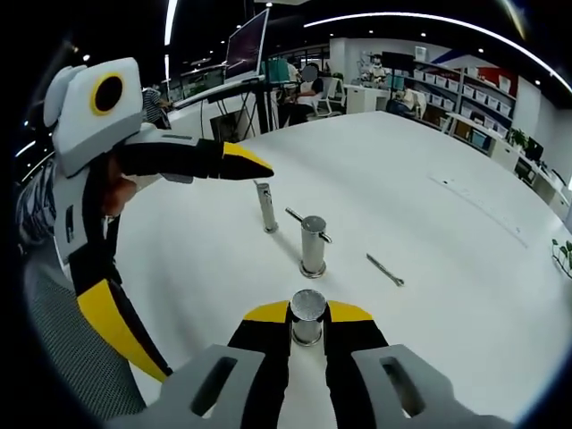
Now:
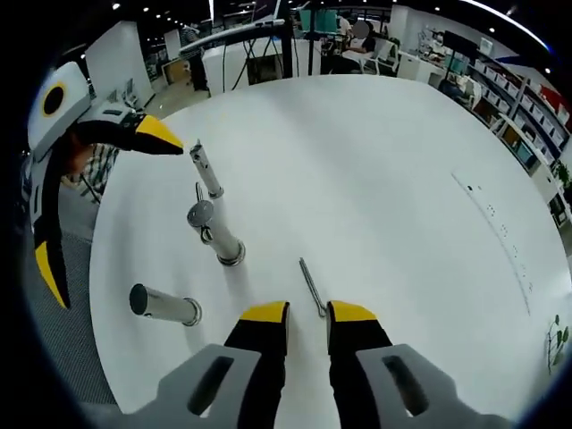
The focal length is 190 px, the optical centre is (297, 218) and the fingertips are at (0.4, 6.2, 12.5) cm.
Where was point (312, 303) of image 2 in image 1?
[391, 281]
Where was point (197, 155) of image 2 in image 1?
[266, 191]
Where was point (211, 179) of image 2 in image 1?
[270, 215]
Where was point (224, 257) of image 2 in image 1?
[313, 271]
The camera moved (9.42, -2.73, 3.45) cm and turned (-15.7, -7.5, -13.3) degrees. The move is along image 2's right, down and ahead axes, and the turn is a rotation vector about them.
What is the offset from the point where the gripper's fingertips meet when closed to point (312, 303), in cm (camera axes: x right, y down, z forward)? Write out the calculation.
In image 1: (391, 281)
Lens distortion: too large to triangulate
Depth ≈ 14.0 cm
Right of the camera ≈ 1.2 cm
Down from the camera ≈ 6.8 cm
Offset = (right, down, depth) − fingertips = (1.2, 6.8, 14.0) − (0.4, 6.2, 12.5) = (0.8, 0.6, 1.5) cm
Between the fingers? maybe
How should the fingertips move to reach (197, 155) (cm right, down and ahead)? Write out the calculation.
In image 1: (266, 191)
Lens distortion: too large to triangulate
Depth ≈ 14.2 cm
Right of the camera ≈ -8.7 cm
Down from the camera ≈ -5.5 cm
Offset = (right, down, depth) − fingertips = (-8.7, -5.5, 14.2) − (0.4, 6.2, 12.5) = (-9.1, -11.7, 1.7) cm
Between the fingers? no
